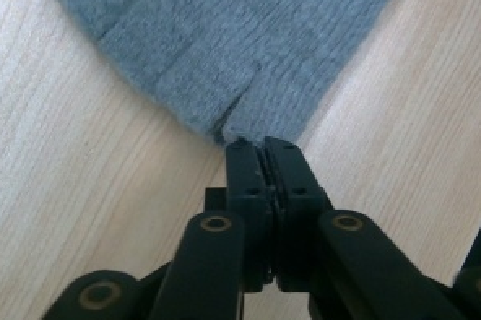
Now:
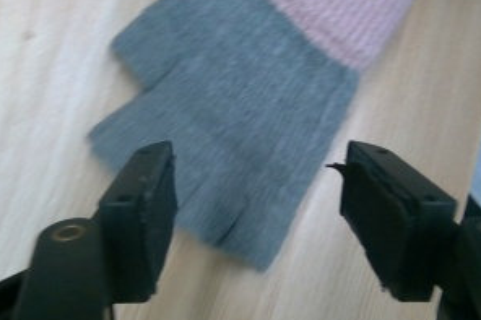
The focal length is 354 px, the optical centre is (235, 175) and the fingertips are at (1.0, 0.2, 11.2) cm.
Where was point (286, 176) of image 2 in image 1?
[313, 48]
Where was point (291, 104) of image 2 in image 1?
out of view
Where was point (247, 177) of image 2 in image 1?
[260, 40]
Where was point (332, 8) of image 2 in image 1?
out of view
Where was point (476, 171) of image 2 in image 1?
out of view
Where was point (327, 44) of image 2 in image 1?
out of view
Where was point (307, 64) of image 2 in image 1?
out of view
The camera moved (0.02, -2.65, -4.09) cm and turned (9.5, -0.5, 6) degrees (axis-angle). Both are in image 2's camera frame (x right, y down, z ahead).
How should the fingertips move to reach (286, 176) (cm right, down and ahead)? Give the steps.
Match in image 1: (313, 48)
Lens distortion: small
Corrected for the turn = (313, 48) rotated by (-9.5, 0.5, -6) degrees = (303, 104)
Parallax in y = 104 − 176 = -72 px
Pixels from centre = 104 − 175 = -71 px
Depth = (focal length × move down − pixels from centre × move ahead) ÷ parallax = (354 × (-2.65) − (-71) × (-4.09)) ÷ (-72) = (-938.1 − 290.39) ÷ (-72) = -1228.49 ÷ (-72) = 17.1 cm
Right of the camera = (x − centre x) × depth ÷ focal length = (286 − 235) × 17.1 ÷ 354 = 2.5 cm
Down from the camera = (y − centre y) × depth ÷ focal length = (176 − 175) × 17.1 ÷ 354 = 0.0 cm
From the fingertips = (right, down, depth) − fingertips = (2.5, 0.0, 17.1) − (1.0, 0.2, 11.2) = (1.5, -0.2, 5.9) cm
Between the fingers? no
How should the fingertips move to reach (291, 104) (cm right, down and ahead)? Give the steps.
Match in image 1: out of view, so can't triangulate
Estimated depth ≈ 17.1 cm
Right of the camera = (x − centre x) × depth ÷ focal length = (291 − 235) × 17.1 ÷ 354 = 2.7 cm
Down from the camera = (y − centre y) × depth ÷ focal length = (104 − 175) × 17.1 ÷ 354 = -3.4 cm
From the fingertips = (right, down, depth) − fingertips = (2.7, -3.4, 17.1) − (1.0, 0.2, 11.2) = (1.7, -3.6, 5.9) cm
Between the fingers? no
